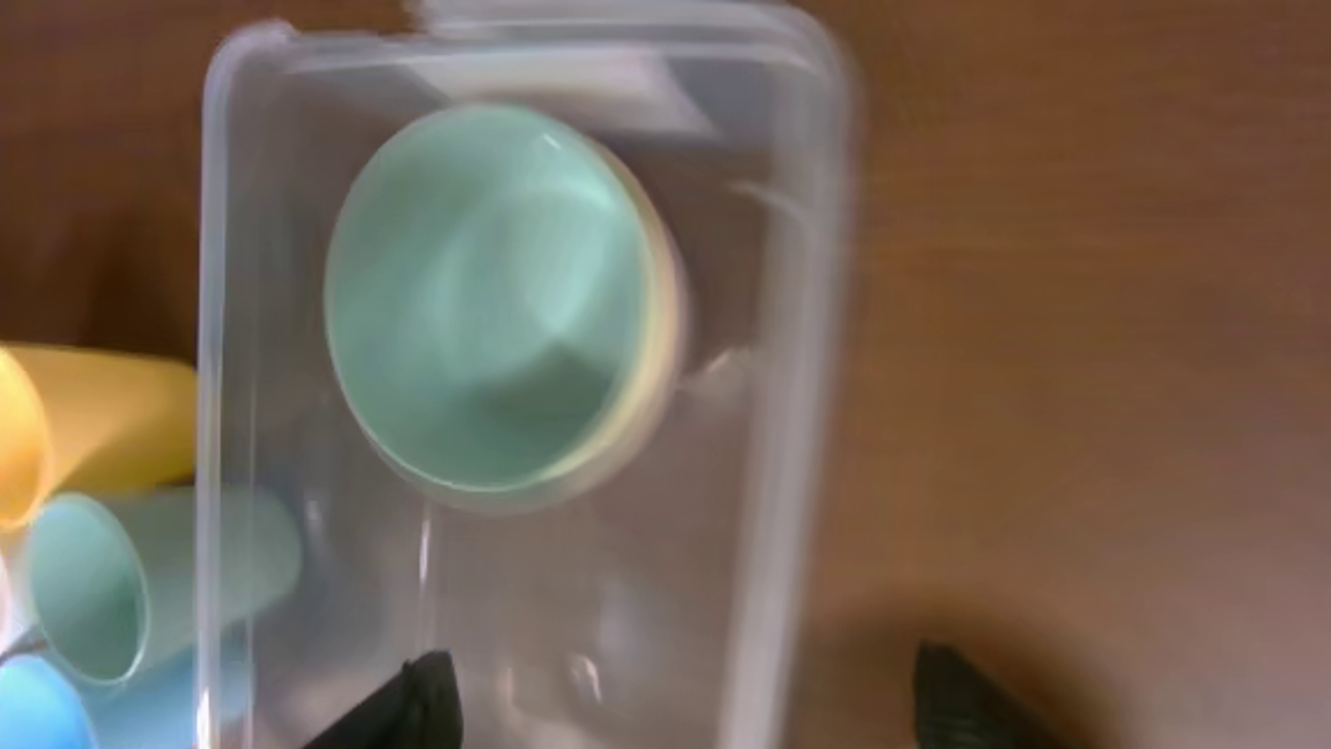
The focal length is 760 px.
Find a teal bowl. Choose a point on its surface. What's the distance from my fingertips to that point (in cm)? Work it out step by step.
Where the fingertips would meet: at (666, 691), depth ~ 9.5 cm
Teal bowl: at (502, 270), depth ~ 28.5 cm
Forward = object depth - fingertip depth = 28.5 - 9.5 = 19.0 cm
Right of the fingertips ~ -6.3 cm
Down from the fingertips ~ -9.0 cm
Distance = sqrt(forward**2 + right**2 + down**2) = sqrt(19.0**2 + (-6.3)**2 + (-9.0)**2) = 21.9 cm
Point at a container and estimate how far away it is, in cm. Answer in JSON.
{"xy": [606, 601], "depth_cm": 30.1}
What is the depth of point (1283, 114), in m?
0.205
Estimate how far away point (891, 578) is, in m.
0.257
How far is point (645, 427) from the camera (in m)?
0.287
